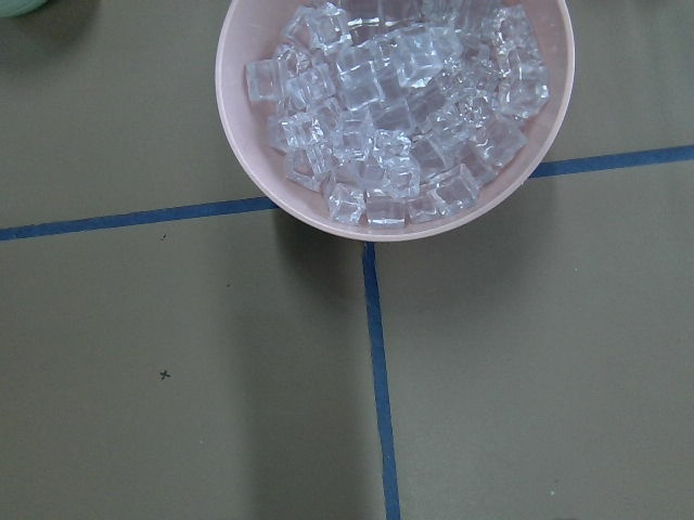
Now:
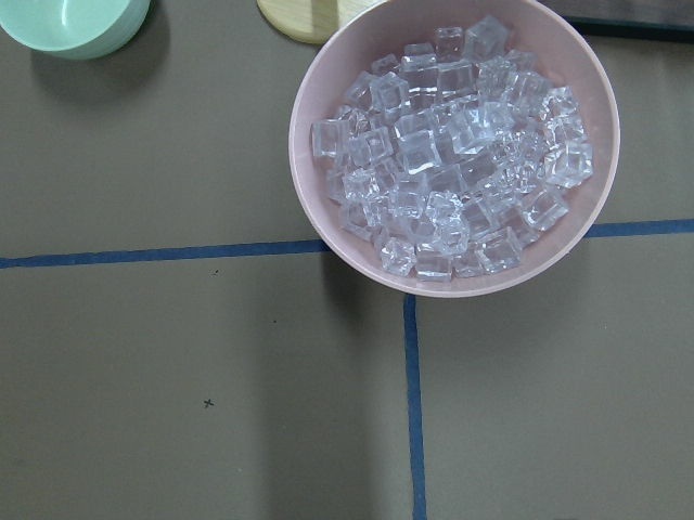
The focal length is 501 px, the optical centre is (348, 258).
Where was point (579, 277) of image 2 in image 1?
[546, 218]
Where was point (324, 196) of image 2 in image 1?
[265, 145]
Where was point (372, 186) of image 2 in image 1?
[315, 130]
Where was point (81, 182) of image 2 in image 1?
[17, 151]
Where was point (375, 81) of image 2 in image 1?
[312, 14]
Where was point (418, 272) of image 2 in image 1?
[369, 220]
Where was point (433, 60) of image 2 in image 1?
out of view
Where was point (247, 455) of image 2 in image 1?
[208, 425]
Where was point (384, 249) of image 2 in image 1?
[331, 197]
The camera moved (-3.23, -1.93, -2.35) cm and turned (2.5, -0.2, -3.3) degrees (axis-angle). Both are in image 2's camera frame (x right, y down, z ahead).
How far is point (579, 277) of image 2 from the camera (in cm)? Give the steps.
In image 1: (546, 218)
Lens distortion: small
Corrected for the turn = (546, 218) rotated by (-2.5, 0.2, 3.3) degrees = (549, 251)
Shift in x = 549 - 579 = -30 px
Pixels from centre = 549 - 348 = 201 px
Depth = (focal length * move right - pixels from centre * move ahead) / shift = (501 * (-3.23) - 201 * (-2.35)) / (-30) = (-1618.23 - (-472.35)) / (-30) = -1145.88 / (-30) = 38.2 cm
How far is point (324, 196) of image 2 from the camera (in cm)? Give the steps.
In image 1: (265, 145)
Lens distortion: small
Corrected for the turn = (265, 145) rotated by (-2.5, 0.2, 3.3) degrees = (273, 163)
Shift in x = 273 - 324 = -51 px
Pixels from centre = 273 - 348 = -75 px
Depth = (focal length * move right - pixels from centre * move ahead) / shift = (501 * (-3.23) - (-75) * (-2.35)) / (-51) = (-1618.23 - 176.25) / (-51) = -1794.48 / (-51) = 35.2 cm
